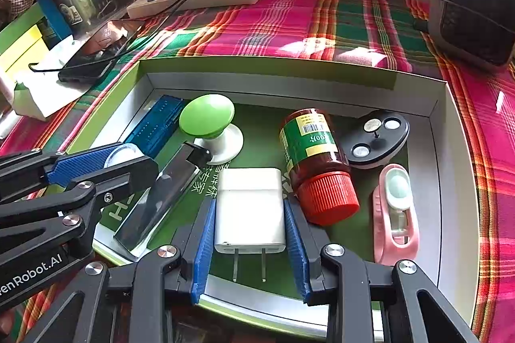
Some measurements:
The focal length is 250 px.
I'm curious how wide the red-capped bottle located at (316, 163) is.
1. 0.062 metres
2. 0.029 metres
2
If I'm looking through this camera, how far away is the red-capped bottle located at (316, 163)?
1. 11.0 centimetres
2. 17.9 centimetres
1
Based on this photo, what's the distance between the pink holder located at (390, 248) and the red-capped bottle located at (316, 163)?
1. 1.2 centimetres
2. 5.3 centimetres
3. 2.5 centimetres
2
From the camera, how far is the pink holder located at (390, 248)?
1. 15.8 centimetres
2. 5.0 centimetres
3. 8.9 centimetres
3
